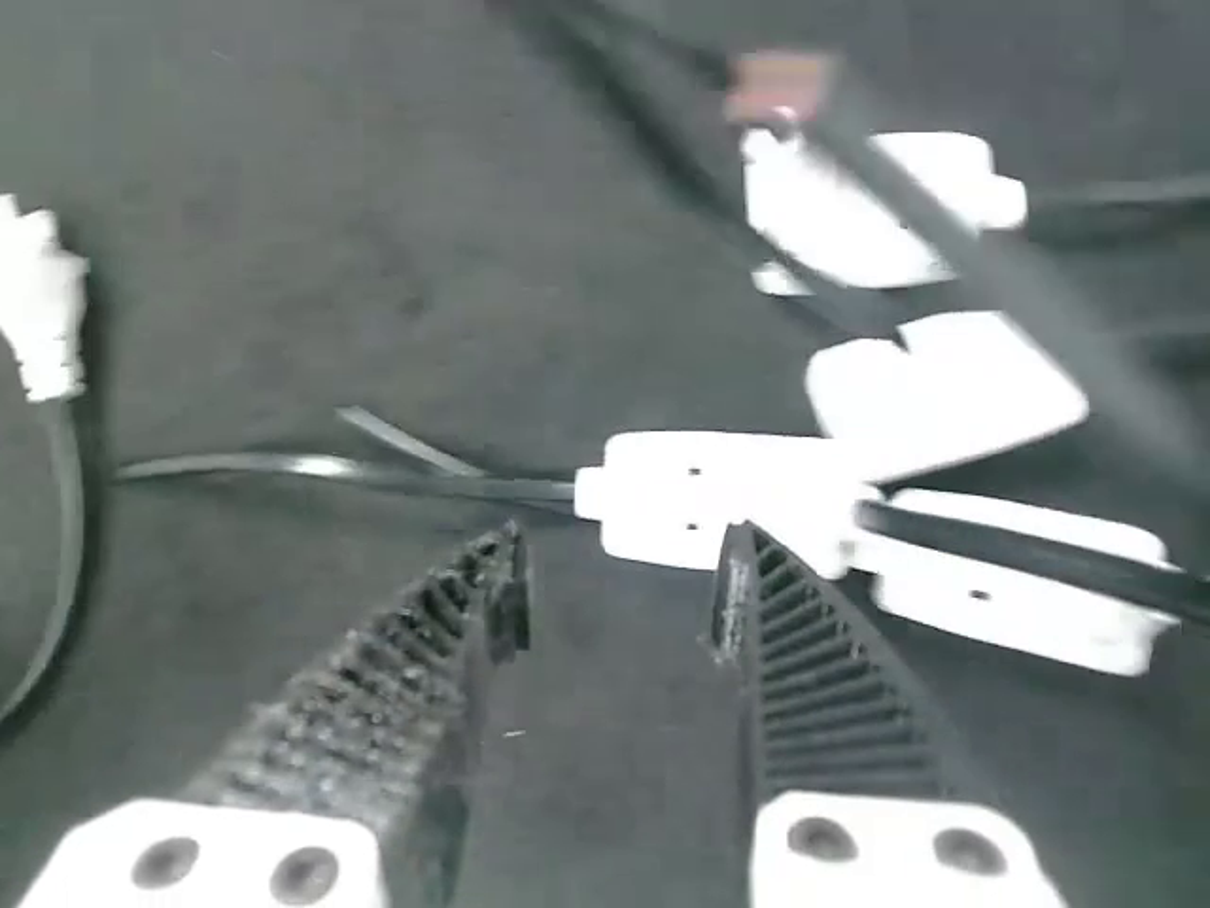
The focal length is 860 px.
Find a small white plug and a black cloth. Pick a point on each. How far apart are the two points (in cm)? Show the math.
Small white plug: at (40, 275), depth ≈ 22.3 cm
Black cloth: at (354, 199), depth ≈ 22.4 cm
Difference across the image ≈ 8.3 cm
Depth difference = 22.4 - 22.3 = 0.1 cm
Distance = sqrt(difference across the image^2 + depth difference^2) = sqrt(8.3^2 + 0.1^2) = 8.3 cm
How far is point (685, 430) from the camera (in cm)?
20.5
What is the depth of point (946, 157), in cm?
18.7
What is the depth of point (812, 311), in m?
0.205
